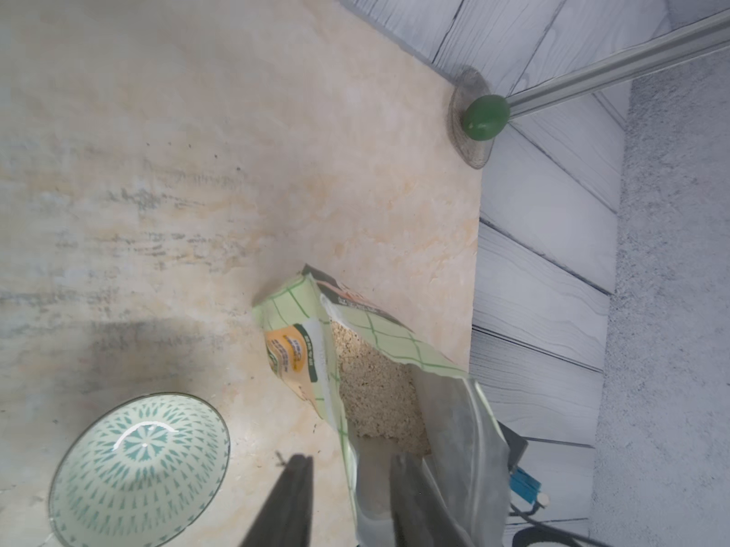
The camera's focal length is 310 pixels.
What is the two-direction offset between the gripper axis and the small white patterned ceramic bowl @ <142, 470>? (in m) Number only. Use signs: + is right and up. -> [-0.17, -0.16]
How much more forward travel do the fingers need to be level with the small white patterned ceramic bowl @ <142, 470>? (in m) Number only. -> 0.11
